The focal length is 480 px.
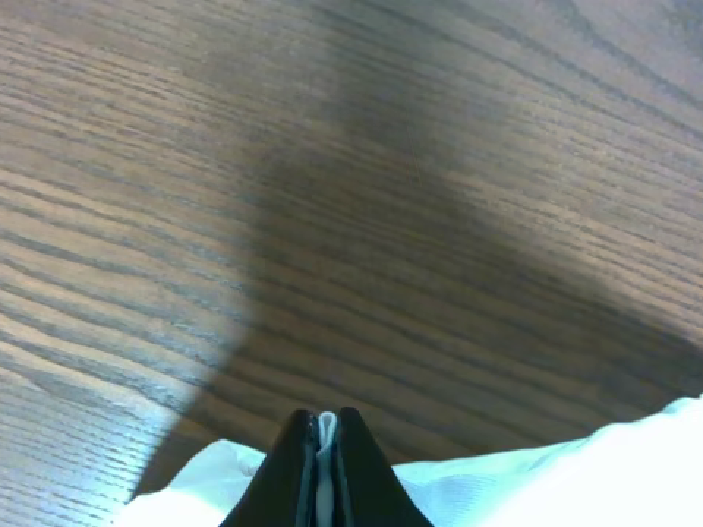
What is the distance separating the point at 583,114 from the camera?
22.7 cm

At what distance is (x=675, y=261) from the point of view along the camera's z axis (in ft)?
0.750

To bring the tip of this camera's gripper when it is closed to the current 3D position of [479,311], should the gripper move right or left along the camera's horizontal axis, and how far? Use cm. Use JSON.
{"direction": "right", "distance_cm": 6.3}

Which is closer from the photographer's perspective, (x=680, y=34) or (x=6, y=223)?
(x=6, y=223)

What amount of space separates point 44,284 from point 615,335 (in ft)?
0.808

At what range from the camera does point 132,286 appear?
18.9 cm

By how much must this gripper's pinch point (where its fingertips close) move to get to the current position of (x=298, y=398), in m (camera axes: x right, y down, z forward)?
(-0.014, 0.022, 0.101)

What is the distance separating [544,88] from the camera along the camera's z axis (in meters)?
0.225

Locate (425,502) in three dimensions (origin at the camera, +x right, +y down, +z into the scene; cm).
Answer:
(3.0, 9.9, 19.9)

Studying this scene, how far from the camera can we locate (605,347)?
0.721 ft

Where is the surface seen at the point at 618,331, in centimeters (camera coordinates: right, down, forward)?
(11.9, 3.1, 22.1)

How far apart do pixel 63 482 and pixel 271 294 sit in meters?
0.111

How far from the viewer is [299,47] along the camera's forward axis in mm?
208

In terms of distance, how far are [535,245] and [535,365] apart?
53 millimetres

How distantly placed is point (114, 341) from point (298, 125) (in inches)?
4.67

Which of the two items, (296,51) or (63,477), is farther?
(296,51)

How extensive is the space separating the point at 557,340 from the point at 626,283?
4.2 centimetres

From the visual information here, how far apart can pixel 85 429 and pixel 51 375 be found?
0.026m

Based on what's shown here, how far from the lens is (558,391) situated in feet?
0.704

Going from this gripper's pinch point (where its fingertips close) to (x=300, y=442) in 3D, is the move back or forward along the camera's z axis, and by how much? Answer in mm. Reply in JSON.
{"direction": "back", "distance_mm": 19}

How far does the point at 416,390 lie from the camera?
20.4 centimetres

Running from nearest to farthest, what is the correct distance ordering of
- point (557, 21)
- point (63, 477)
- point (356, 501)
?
point (356, 501), point (63, 477), point (557, 21)

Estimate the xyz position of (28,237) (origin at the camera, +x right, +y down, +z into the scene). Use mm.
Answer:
(-132, -11, 183)

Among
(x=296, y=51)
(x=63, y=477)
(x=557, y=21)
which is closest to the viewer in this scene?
(x=63, y=477)

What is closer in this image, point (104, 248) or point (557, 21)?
point (104, 248)

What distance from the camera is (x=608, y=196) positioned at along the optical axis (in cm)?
22.6

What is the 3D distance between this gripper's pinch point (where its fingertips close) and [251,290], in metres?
0.110
